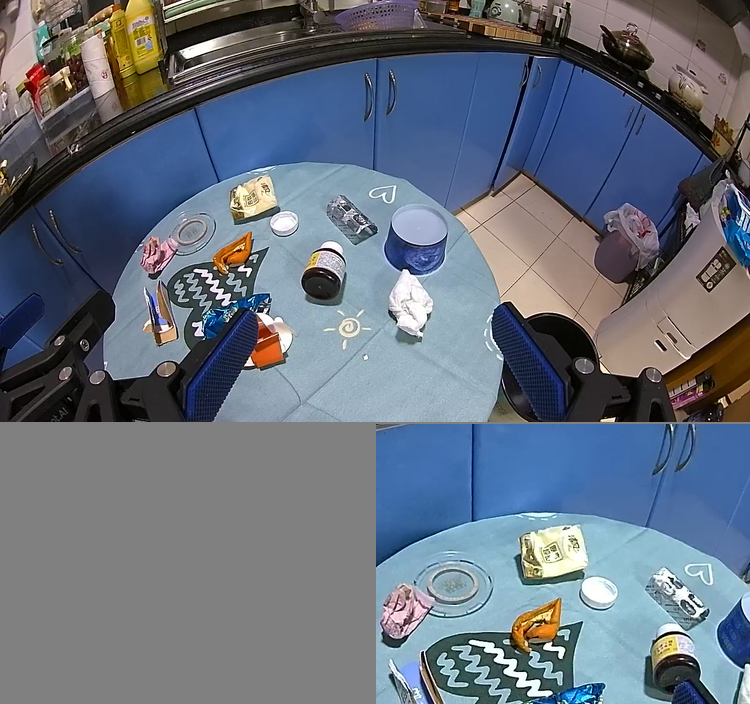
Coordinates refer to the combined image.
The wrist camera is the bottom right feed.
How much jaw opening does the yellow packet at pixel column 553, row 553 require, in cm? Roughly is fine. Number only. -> 7
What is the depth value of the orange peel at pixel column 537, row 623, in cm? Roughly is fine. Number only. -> 37
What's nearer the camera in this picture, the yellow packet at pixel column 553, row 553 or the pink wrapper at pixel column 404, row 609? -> pink wrapper
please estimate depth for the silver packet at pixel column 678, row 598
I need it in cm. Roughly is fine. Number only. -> 39
